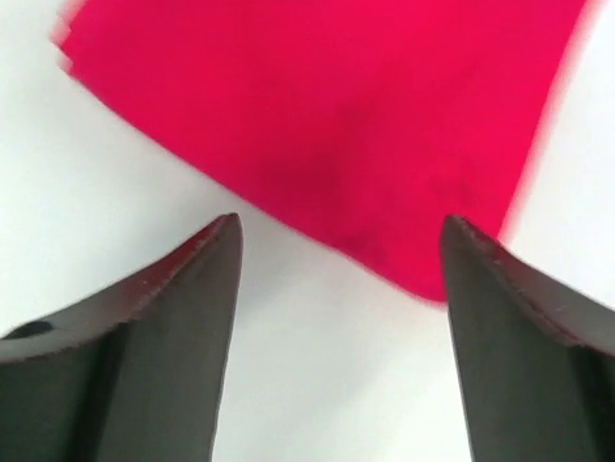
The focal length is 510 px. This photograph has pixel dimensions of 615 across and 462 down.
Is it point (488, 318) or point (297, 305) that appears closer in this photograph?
point (488, 318)

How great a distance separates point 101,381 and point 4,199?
0.604ft

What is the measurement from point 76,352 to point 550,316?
76 mm

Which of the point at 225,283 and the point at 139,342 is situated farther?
the point at 225,283

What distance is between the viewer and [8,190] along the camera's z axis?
0.232m

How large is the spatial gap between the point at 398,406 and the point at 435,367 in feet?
0.097

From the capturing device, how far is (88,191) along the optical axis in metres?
0.242

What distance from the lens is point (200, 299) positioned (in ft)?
0.402

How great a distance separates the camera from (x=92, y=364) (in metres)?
0.078

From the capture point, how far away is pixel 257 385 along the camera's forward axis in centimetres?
25.0

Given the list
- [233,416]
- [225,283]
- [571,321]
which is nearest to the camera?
[571,321]

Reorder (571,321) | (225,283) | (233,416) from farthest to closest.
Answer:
(233,416) > (225,283) > (571,321)

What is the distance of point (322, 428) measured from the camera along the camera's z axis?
256mm

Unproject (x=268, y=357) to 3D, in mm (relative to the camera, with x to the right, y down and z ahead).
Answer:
(-19, 63, 254)

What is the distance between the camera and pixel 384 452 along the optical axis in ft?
0.863

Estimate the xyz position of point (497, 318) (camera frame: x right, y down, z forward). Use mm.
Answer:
(40, 19, 106)

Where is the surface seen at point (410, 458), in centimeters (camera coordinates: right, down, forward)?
(5.5, 12.1, 26.6)

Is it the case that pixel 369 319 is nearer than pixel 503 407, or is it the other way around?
pixel 503 407

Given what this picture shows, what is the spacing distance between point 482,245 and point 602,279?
233 millimetres

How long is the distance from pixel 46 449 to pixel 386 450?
227mm

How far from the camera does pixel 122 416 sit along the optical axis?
0.284ft

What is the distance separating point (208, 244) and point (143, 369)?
45 millimetres

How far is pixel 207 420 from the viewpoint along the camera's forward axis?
133 millimetres
